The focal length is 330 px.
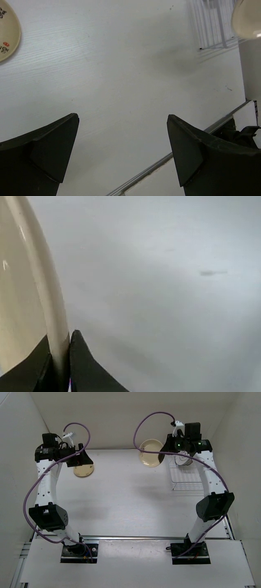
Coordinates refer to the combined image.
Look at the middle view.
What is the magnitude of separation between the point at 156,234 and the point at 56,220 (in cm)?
15.2

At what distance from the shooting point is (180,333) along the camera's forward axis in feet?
1.41

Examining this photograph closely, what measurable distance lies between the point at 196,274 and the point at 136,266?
0.08 m

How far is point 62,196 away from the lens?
49.1 centimetres

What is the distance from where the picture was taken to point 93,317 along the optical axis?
45.8 centimetres

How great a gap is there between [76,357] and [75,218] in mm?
406

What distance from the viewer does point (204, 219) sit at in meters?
0.44

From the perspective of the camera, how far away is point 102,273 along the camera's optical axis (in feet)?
1.52

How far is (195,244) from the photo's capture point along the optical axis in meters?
0.44

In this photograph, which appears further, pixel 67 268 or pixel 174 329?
pixel 67 268

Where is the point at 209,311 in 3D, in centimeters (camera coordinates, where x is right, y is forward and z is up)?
(9.6, 42.8, -2.2)

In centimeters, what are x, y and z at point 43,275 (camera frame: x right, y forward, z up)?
(-2.9, 10.6, 0.6)

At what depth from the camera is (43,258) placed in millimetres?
110

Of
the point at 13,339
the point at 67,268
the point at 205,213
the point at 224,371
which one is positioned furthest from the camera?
the point at 67,268

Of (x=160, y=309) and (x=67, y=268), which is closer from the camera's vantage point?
(x=160, y=309)

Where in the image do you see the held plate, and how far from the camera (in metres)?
[8,262], 0.185 metres

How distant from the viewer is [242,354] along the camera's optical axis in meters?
0.41

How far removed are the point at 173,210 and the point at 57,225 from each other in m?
0.17
